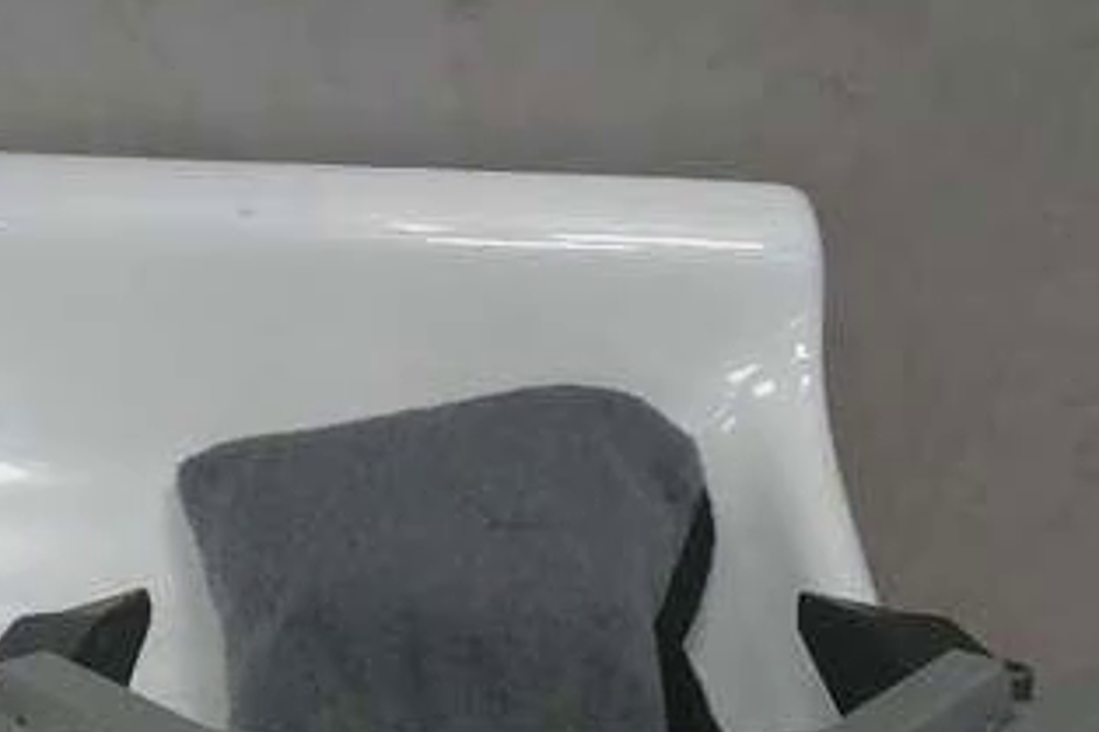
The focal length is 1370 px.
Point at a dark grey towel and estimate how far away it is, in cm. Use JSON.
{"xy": [484, 565], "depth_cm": 24.1}
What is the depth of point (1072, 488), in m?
0.405
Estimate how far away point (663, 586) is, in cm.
25.7
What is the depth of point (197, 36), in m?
0.281
